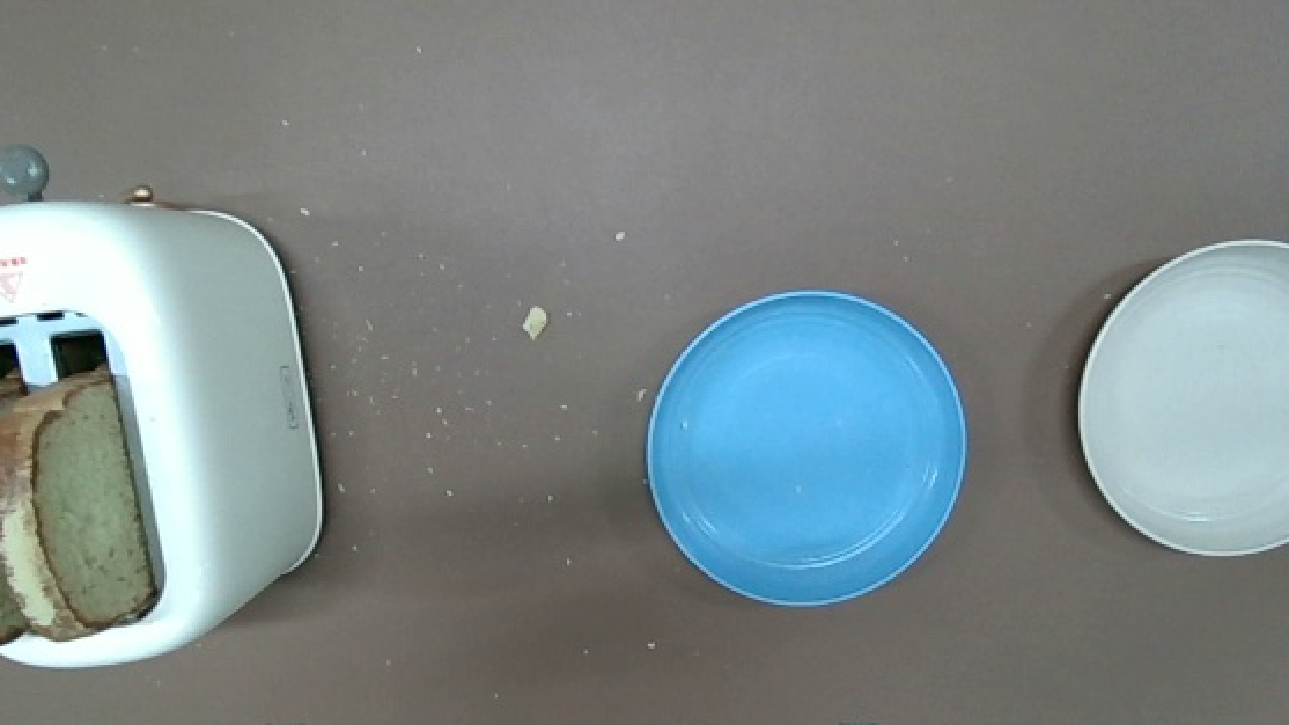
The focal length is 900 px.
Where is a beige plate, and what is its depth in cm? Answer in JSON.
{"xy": [1227, 399], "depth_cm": 56.8}
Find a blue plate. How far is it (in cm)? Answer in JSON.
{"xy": [808, 448], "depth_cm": 57.2}
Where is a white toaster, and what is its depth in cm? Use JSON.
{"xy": [211, 422], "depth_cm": 43.6}
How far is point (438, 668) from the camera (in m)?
0.60
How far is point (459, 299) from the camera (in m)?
0.56
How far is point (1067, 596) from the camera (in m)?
0.59
